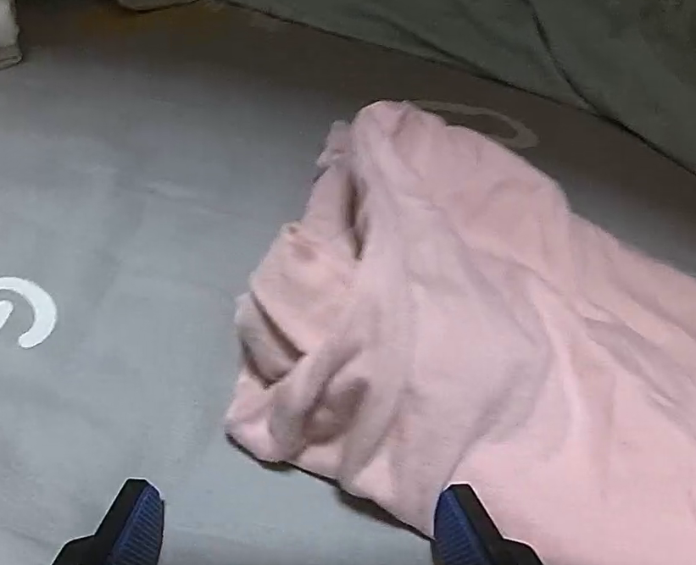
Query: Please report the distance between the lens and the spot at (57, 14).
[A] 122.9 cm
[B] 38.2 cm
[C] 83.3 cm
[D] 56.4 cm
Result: [B]
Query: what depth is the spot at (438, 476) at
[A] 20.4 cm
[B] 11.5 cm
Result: [B]
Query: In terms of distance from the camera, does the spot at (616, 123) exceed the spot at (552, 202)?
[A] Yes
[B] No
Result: [A]
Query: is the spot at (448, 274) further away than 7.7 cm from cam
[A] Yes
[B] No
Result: [A]
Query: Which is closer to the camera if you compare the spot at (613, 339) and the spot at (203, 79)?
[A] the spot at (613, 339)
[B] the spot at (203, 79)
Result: [A]
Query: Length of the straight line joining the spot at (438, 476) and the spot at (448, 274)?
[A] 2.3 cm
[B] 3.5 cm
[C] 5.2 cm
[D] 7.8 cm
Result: [C]
